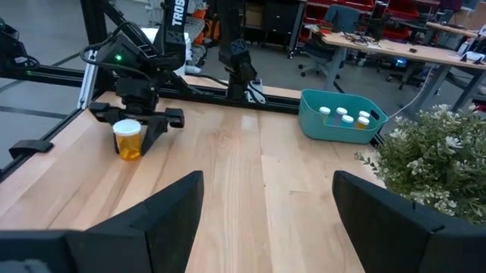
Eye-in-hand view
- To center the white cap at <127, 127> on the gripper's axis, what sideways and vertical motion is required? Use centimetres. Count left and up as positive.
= 21.9, -8.0
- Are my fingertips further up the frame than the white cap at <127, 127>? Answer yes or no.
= no
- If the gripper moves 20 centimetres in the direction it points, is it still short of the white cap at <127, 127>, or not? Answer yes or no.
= yes
